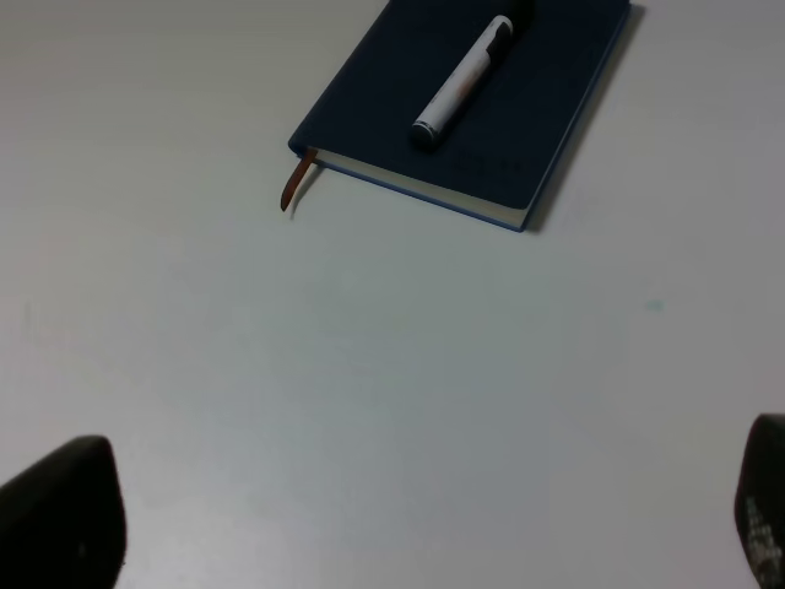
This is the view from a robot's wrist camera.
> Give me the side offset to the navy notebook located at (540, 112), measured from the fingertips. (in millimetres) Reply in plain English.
Laterally, the navy notebook located at (540, 112) lies away from the gripper tips by 82 millimetres to the right.
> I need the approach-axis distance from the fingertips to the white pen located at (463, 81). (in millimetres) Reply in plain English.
Along the gripper's pointing direction, the white pen located at (463, 81) lies ahead of the fingertips by 350 millimetres.
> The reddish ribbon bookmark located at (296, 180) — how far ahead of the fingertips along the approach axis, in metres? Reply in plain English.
The remaining forward travel before the fingers are even with the reddish ribbon bookmark located at (296, 180) is 0.323 metres.
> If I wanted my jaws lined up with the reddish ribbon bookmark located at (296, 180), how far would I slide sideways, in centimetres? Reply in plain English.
Measured sideways from the fingers, the position of the reddish ribbon bookmark located at (296, 180) is 6.1 centimetres to the left.
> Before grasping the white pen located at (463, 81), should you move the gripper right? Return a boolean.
true
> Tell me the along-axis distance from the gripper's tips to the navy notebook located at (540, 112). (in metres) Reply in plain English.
Along the tool axis, the navy notebook located at (540, 112) sits beyond the tool tip by 0.345 metres.
